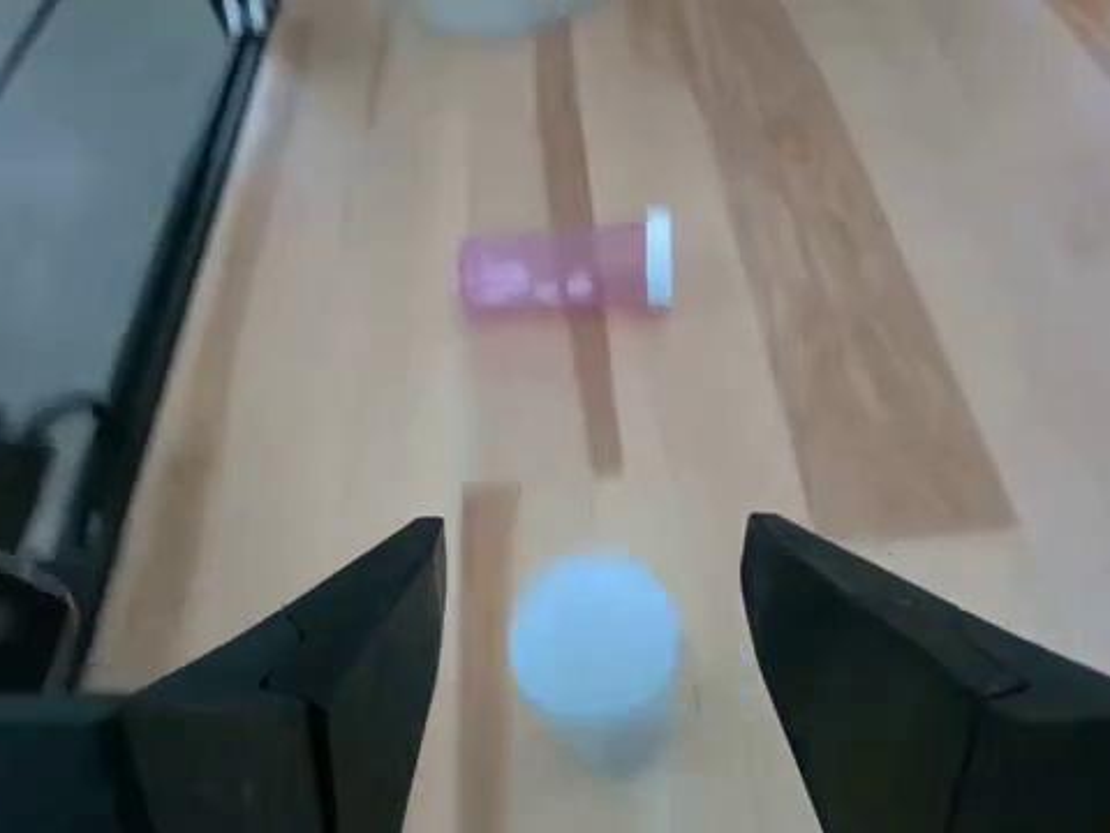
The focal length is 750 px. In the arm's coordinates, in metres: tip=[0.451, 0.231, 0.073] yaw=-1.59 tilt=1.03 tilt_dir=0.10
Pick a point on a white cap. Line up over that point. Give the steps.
White cap: at (593, 649)
Spot straight below the gripper: (603, 581)
Offset right in the image ≈ -0.003 m
Offset up in the image ≈ -0.010 m
Image right, in the arm's axes = (cos(yaw), sin(yaw)) = (cos(-1.59), sin(-1.59)) = (-0.019, -1.000)
Image up, in the arm's axes = (-sin(yaw), cos(yaw)) = (1.000, -0.019)
Move = offset right × image right + offset up × image up = -0.003 × (-0.019, -1.000) + (-0.010) × (1.000, -0.019) = (-0.010, 0.003) m
Target = tip + move = (0.451, 0.231) + (-0.010, 0.003) = (0.441, 0.234) m
Distance to move = √((-0.010)² + 0.003²) = 0.010 m
Lined up before moving (within 0.02 m)? 0.010 < 0.02, so yes
